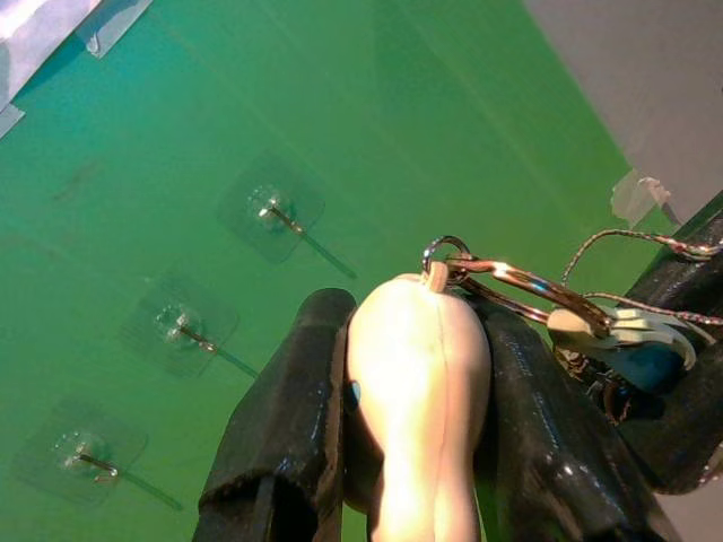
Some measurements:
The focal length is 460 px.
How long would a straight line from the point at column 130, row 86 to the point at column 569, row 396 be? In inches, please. 11.1 inches
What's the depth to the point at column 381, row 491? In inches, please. 2.4 inches
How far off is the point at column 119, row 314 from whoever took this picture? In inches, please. 10.8 inches
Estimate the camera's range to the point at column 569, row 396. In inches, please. 2.5 inches
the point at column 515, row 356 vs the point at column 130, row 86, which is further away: The point at column 130, row 86
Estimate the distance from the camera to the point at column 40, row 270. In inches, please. 10.0 inches
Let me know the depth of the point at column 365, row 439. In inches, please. 2.6 inches
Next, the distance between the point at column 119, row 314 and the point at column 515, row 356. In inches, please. 10.5 inches
